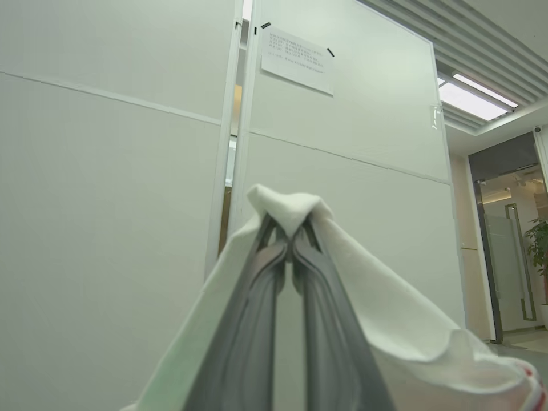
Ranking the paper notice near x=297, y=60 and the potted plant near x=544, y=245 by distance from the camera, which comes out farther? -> potted plant
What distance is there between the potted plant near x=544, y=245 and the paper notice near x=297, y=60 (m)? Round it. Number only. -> 4.3
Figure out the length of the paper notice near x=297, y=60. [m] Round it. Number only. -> 0.3
